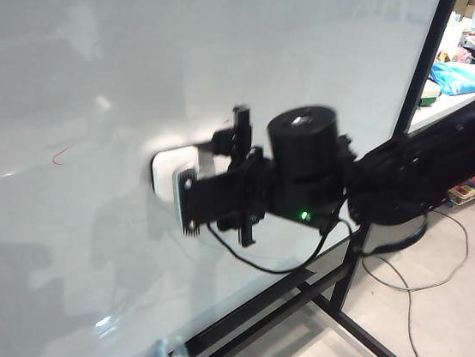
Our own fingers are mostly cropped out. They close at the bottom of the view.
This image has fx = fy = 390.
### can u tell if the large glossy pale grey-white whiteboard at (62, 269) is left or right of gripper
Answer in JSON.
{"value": "left"}

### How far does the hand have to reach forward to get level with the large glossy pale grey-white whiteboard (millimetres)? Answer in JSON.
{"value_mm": 325}

